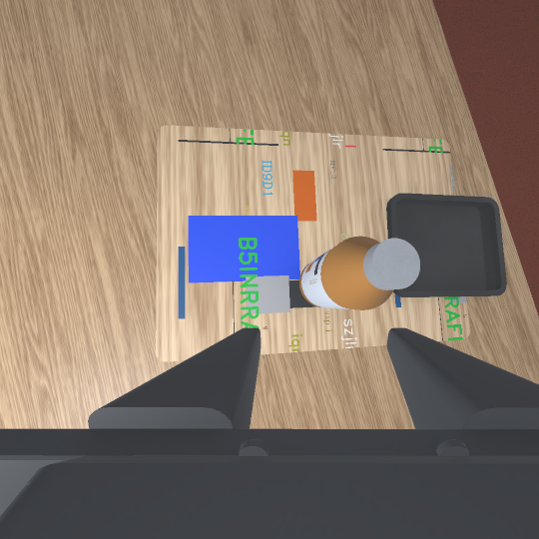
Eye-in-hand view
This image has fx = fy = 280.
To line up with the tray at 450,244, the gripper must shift right.
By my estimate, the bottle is 186 mm from the camera.
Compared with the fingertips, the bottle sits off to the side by 29 mm to the right.
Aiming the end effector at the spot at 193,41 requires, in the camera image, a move up.
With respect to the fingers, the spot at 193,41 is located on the left.
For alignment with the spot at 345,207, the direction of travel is right.
